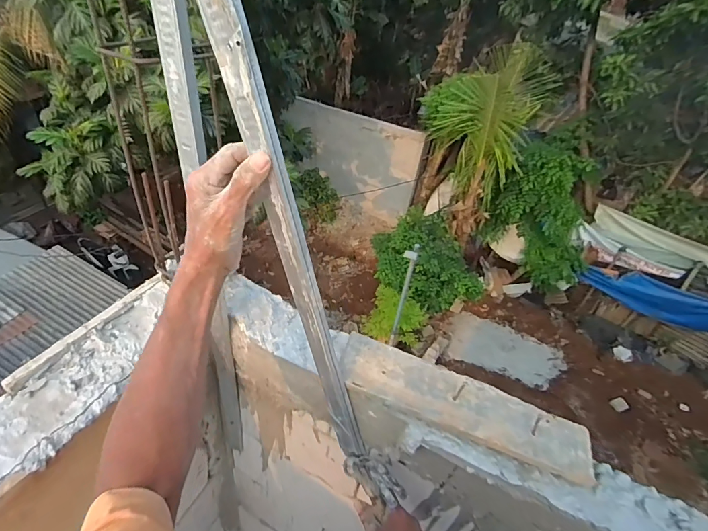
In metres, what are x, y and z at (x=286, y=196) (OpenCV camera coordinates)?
(-0.062, -0.062, 0.356)

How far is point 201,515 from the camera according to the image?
96.2 cm

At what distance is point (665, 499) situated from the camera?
509 mm

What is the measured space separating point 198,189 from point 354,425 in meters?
0.413

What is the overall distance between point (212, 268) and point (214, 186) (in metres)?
0.075

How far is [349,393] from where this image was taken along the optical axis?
0.543m

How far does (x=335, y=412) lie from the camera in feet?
1.850

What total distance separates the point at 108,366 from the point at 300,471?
45.4cm

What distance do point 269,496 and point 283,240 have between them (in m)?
0.825

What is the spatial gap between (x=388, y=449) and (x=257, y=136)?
0.483 metres

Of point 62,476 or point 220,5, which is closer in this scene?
point 220,5

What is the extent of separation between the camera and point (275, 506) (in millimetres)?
980

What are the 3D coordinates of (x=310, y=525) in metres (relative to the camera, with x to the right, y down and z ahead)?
(-0.106, 0.617, 0.939)

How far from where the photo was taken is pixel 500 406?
541mm

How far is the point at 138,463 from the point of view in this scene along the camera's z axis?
12.50 inches

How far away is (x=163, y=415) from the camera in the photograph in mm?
335

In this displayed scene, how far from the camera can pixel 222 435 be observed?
870 millimetres

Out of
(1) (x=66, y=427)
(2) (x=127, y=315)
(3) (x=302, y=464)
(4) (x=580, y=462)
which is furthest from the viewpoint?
(3) (x=302, y=464)

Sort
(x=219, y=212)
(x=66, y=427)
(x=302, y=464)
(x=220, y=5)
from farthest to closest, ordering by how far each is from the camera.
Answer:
(x=302, y=464)
(x=66, y=427)
(x=219, y=212)
(x=220, y=5)

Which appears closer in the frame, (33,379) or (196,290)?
(196,290)

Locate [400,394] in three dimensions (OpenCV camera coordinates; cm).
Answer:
(5.8, 16.9, 53.2)

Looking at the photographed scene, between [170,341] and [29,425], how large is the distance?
0.869 ft

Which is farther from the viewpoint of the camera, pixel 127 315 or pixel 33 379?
pixel 127 315
